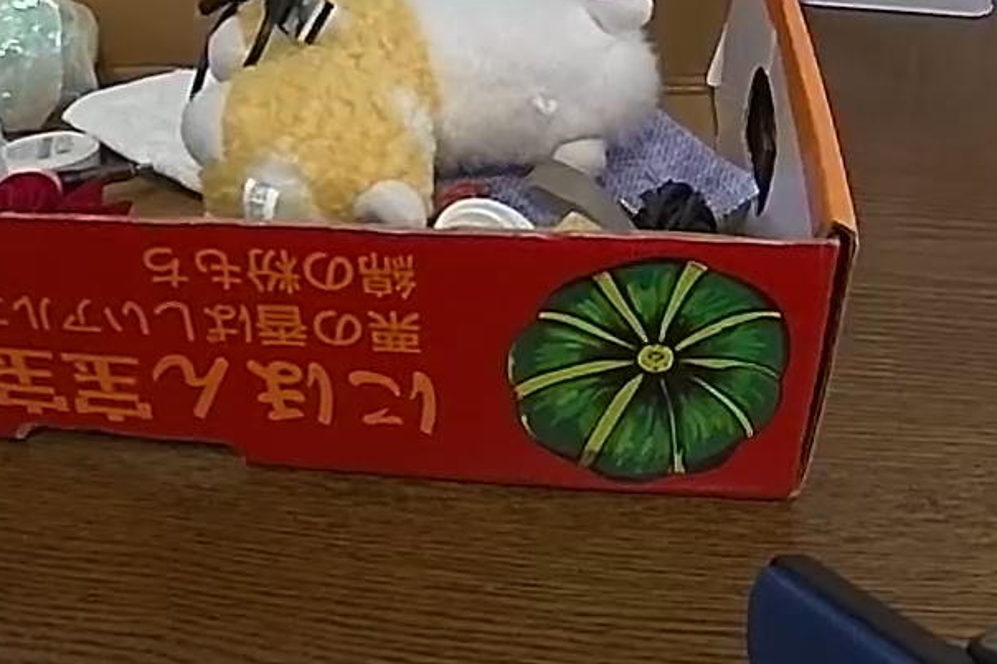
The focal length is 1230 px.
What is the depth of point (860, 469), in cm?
27.4
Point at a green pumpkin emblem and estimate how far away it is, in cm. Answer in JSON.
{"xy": [649, 367], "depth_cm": 24.9}
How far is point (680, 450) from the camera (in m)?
0.261
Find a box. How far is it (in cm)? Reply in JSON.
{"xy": [401, 352], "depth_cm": 25.9}
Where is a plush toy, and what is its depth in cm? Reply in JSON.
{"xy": [411, 85], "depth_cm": 29.7}
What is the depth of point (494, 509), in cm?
27.3
